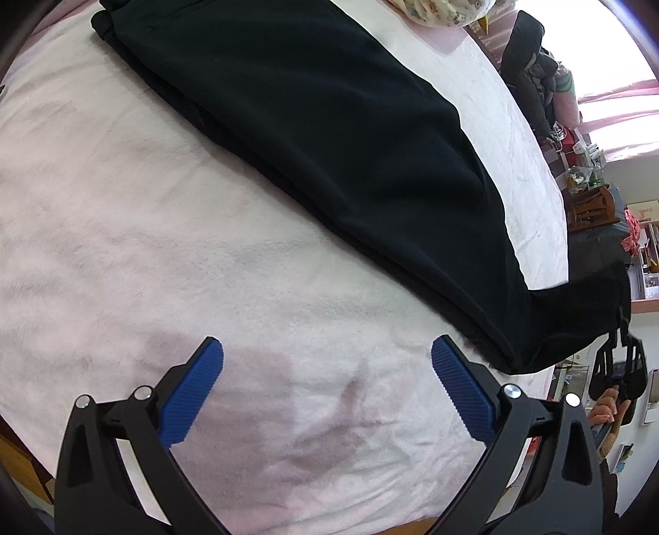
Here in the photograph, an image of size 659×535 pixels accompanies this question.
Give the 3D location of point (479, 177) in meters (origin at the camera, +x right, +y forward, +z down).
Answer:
(0.173, 0.235, -0.105)

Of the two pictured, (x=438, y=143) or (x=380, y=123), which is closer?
(x=380, y=123)

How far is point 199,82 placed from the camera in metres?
0.10

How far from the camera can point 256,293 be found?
0.14m

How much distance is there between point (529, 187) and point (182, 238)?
817mm

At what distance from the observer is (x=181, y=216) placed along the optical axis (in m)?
0.12

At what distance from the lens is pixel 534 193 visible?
0.55 metres

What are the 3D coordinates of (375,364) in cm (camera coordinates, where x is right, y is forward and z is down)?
(3.6, 17.6, 7.0)

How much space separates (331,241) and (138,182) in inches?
5.08

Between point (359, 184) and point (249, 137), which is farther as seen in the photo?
point (359, 184)

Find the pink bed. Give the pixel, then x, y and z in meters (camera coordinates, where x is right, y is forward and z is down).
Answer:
(124, 230), at (-0.109, 0.101, -0.021)

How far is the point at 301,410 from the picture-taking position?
14.4cm

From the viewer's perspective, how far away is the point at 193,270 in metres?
0.12

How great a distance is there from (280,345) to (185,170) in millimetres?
118

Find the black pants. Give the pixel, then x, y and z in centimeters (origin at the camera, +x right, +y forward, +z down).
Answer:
(330, 136), at (0.2, 16.0, -9.4)

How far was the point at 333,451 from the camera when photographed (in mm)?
152

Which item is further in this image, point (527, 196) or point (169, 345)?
point (527, 196)

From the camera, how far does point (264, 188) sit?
0.483 ft

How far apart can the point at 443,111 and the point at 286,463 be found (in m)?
0.35
